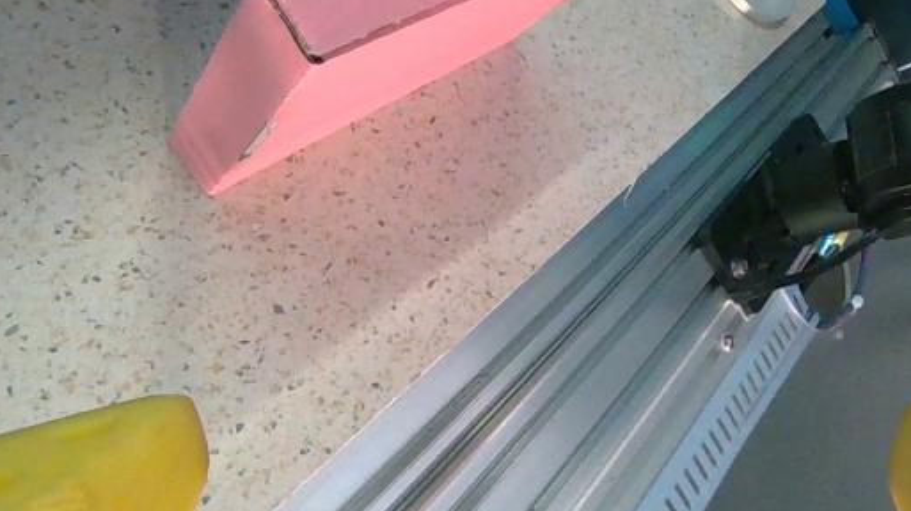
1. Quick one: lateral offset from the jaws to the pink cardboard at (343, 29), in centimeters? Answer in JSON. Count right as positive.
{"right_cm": -5.6}
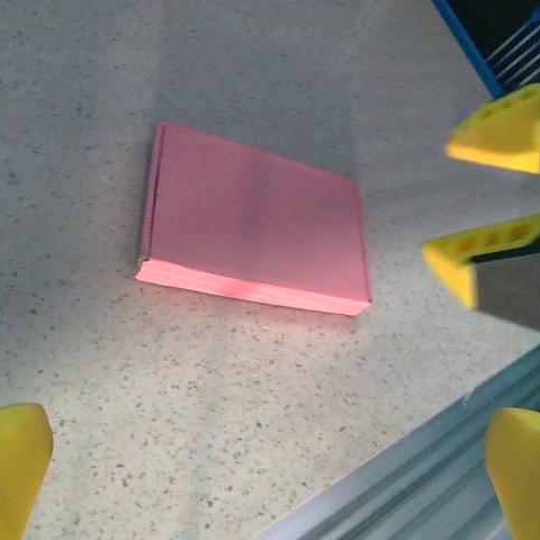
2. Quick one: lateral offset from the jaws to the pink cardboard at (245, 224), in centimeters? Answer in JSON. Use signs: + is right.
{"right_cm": -1.7}
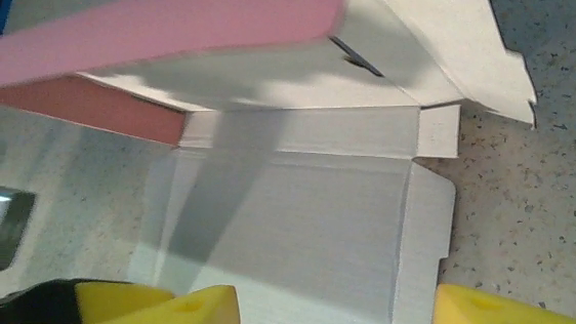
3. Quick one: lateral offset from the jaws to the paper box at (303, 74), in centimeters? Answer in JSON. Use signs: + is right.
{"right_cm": -1.4}
